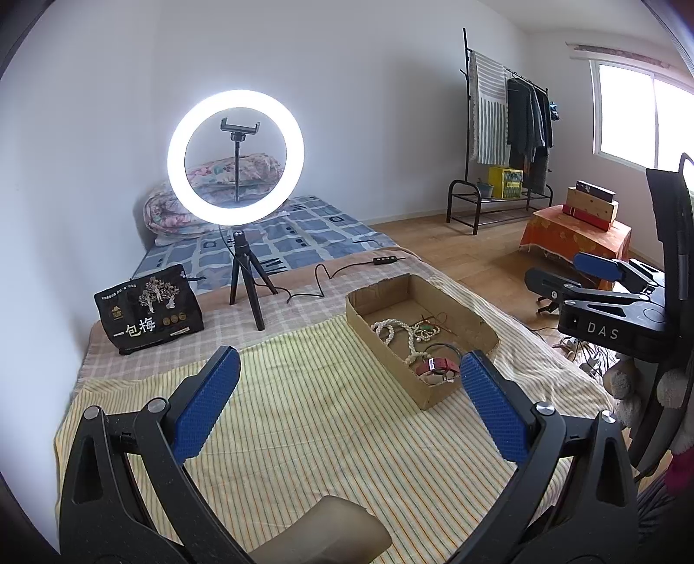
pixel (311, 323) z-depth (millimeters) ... 524
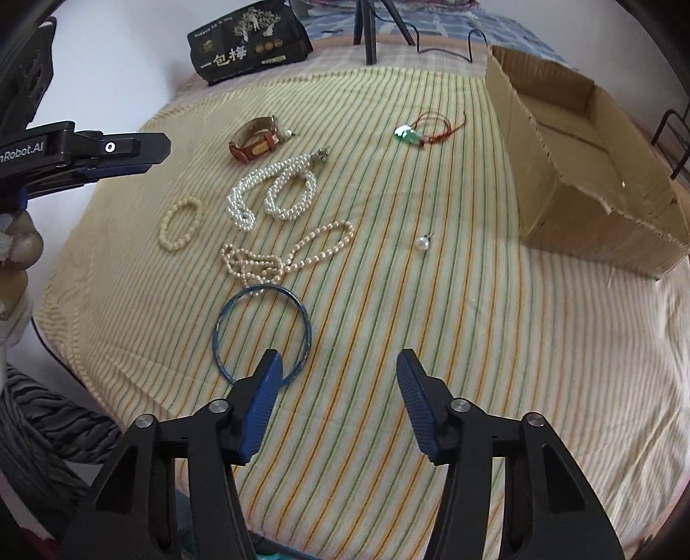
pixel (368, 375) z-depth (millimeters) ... 136
